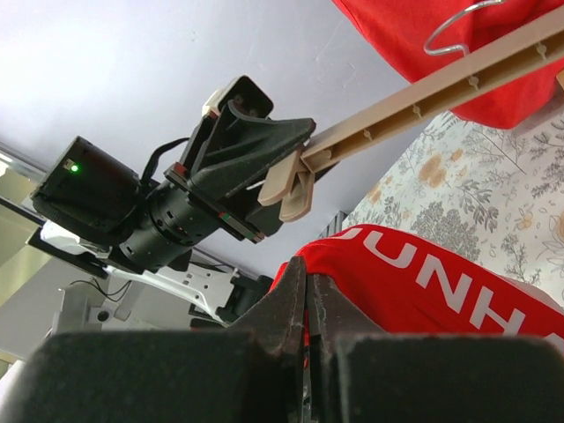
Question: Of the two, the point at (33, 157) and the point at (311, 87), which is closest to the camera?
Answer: The point at (311, 87) sits closer.

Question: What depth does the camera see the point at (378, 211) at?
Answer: It's 0.624 meters away.

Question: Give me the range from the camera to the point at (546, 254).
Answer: I'd estimate 0.286 meters.

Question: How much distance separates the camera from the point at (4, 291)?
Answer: About 3.463 meters from the camera.

